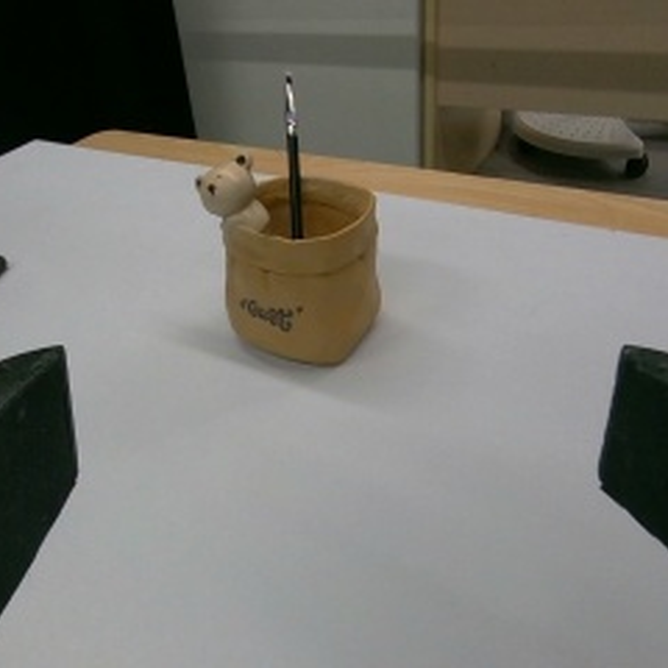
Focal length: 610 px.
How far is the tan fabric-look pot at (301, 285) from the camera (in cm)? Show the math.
Real size ≈ 7.7 cm
Edges: (225, 274), (375, 268)
Size in the image = √((375 − 225)² + (274 − 268)²) = 150 px
Depth = focal length × real size ÷ size in the image = 610 × 7.7 ÷ 150 = 31.3 cm
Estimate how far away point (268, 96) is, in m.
1.693
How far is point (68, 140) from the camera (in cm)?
154.2
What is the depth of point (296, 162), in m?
0.322
